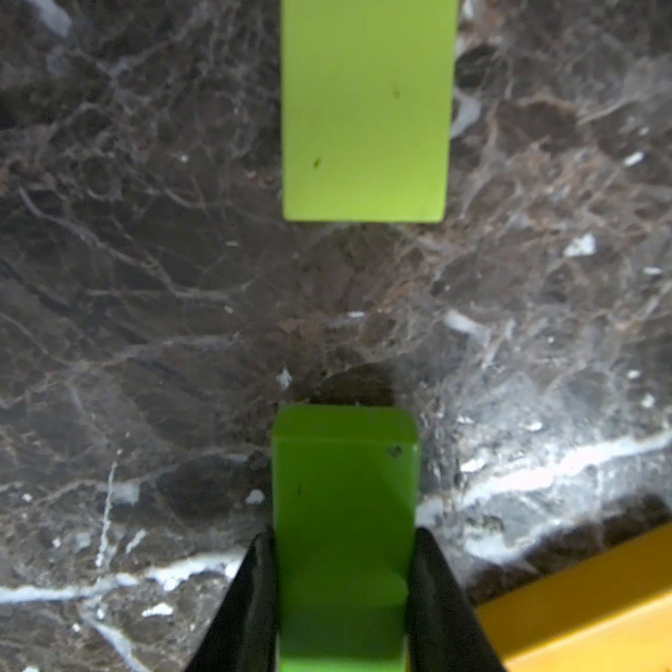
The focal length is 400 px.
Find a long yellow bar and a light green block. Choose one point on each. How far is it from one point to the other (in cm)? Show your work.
Long yellow bar: at (641, 617), depth ≈ 8.5 cm
Light green block: at (369, 32), depth ≈ 6.7 cm
Gap in the image plane ≈ 12.1 cm
Depth gap = 8.5 − 6.7 = 1.8 cm
Straight-line distance = √(gap in the image plane² + depth gap²) = √(12.1² + 1.8²) = 12.2 cm
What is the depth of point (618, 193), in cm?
8.3
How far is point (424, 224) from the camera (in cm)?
8.7
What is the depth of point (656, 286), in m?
0.086
